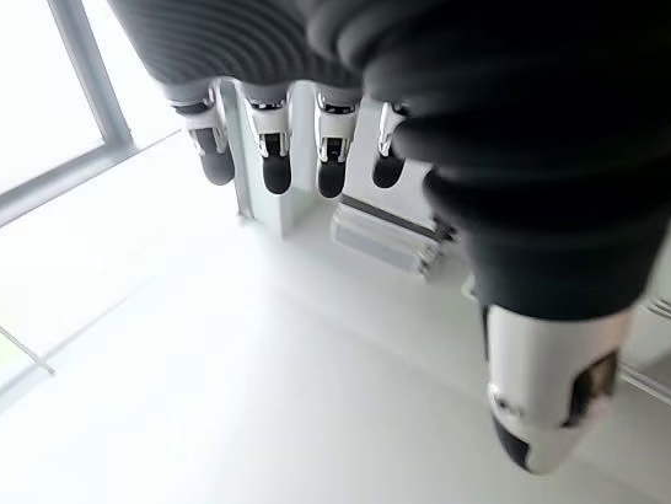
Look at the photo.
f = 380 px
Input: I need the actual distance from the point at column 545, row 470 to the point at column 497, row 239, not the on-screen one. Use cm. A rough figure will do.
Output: 7 cm
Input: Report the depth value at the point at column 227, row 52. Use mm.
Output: 90 mm
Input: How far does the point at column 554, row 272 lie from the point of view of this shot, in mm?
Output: 68 mm
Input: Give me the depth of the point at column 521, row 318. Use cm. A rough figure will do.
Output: 7 cm
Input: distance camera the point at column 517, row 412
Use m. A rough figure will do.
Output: 0.08 m
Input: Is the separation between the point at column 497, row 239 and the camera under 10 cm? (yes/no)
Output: Yes
